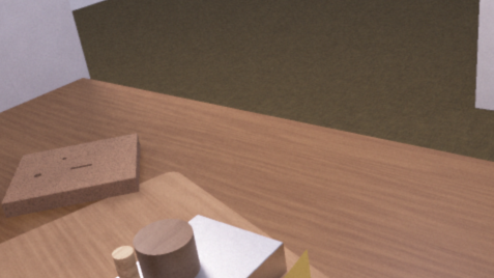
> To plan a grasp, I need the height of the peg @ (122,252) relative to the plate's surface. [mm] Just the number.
39
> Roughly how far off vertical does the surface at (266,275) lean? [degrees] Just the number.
0
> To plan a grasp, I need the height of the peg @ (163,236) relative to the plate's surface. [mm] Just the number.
28
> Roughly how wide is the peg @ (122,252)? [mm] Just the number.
13
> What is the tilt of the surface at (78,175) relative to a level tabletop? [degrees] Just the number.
0
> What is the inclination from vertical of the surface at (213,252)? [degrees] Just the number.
90
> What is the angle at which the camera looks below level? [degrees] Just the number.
25
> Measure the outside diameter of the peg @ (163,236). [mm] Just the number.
39
